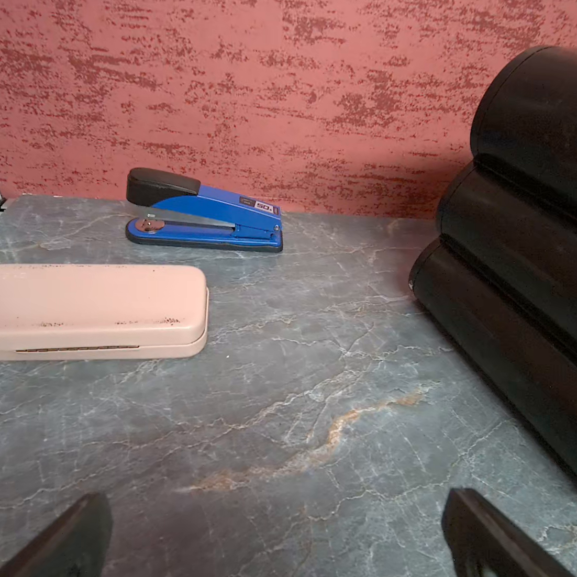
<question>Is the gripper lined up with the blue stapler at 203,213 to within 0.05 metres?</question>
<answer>No</answer>
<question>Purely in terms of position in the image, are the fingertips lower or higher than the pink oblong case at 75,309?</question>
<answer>In the image, the fingertips appear lower than the pink oblong case at 75,309.</answer>
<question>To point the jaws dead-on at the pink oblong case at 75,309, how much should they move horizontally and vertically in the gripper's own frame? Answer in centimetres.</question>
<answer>It's 13.7 centimetres left and 2.1 centimetres down in the gripper's frame.</answer>
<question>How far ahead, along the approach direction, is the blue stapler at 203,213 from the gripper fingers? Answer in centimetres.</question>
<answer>The blue stapler at 203,213: 27.9 centimetres.</answer>
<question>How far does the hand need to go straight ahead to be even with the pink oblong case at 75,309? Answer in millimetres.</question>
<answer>Around 151 millimetres to go.</answer>
